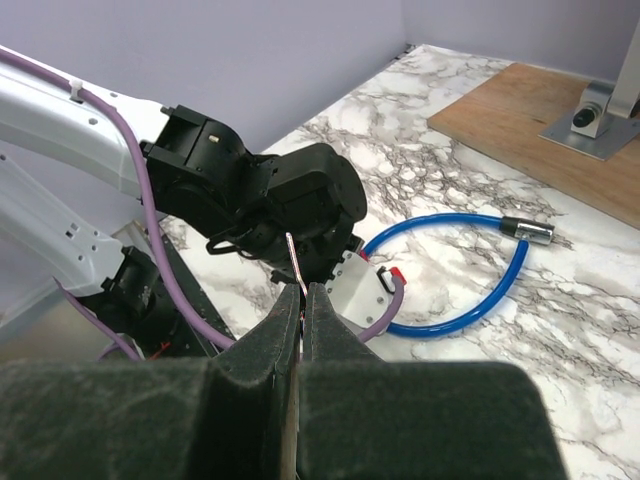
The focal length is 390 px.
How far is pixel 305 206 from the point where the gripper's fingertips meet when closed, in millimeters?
168

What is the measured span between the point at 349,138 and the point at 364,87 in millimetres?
180

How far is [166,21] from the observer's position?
62.5 centimetres

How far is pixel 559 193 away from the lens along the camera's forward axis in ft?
1.717

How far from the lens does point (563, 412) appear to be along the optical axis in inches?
14.26

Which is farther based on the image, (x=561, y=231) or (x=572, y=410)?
(x=561, y=231)

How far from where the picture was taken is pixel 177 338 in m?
0.533

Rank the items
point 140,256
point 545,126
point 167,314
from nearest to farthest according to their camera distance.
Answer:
point 140,256
point 167,314
point 545,126

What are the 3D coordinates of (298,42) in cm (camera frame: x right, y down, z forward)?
(-4.8, -40.0, 78.1)

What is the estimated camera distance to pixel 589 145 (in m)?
0.540

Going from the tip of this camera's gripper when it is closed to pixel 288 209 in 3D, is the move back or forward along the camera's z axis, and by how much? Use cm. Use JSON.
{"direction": "forward", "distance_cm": 16.4}

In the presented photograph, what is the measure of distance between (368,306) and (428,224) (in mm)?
237

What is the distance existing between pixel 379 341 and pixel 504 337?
136 mm

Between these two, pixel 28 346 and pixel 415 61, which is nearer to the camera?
pixel 28 346

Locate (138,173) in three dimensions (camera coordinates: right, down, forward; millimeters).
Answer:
(-129, -48, 273)

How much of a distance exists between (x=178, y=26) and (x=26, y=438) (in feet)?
2.441

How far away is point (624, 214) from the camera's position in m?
0.464

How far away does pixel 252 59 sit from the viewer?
74.1 cm

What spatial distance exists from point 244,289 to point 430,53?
0.663m

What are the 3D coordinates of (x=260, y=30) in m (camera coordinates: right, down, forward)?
(-0.116, -0.393, 0.725)

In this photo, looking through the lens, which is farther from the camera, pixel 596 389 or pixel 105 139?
pixel 596 389

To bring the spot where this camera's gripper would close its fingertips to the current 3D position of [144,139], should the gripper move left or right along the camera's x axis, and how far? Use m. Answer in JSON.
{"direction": "left", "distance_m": 0.122}

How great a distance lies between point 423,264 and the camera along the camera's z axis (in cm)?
51.1

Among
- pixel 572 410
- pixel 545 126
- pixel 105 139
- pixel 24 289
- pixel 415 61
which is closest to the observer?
pixel 105 139

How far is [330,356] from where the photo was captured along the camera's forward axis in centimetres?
8.0

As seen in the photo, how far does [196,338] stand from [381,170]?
0.386 m

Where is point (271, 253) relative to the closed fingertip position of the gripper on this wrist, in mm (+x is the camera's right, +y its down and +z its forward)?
(-40, -10, 201)
